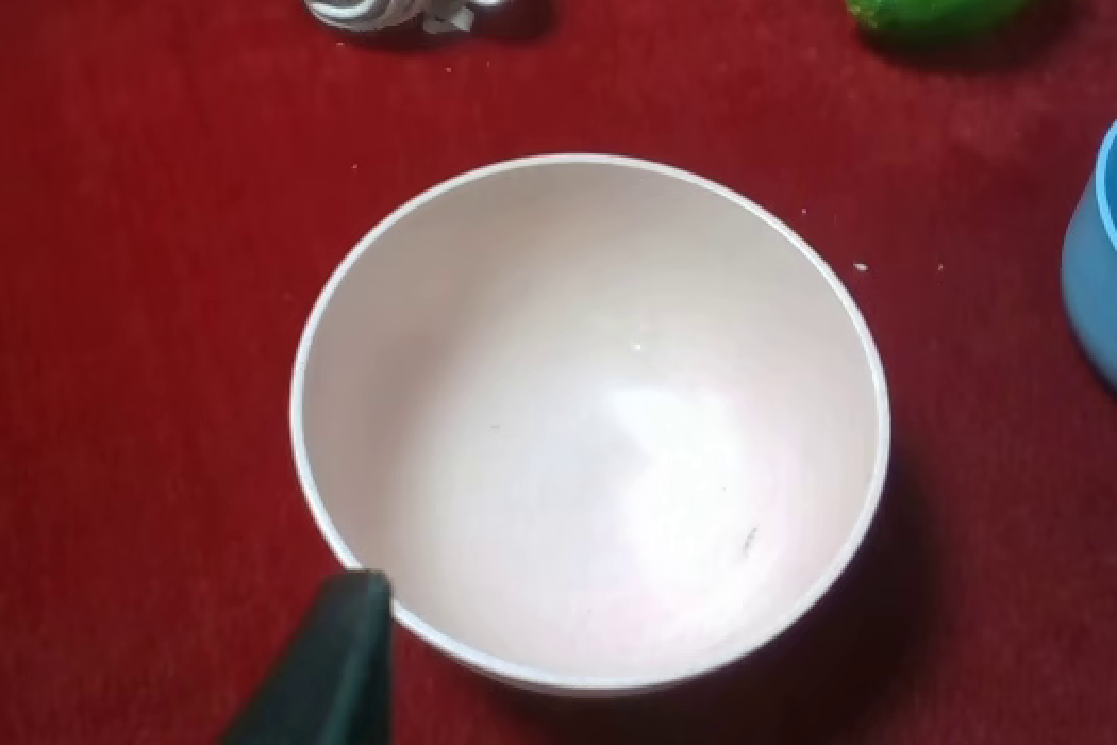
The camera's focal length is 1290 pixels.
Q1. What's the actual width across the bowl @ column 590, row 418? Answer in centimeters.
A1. I'd estimate 14.1 centimeters.

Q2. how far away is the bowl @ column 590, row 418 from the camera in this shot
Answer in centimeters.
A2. 37.1 centimeters, roughly.

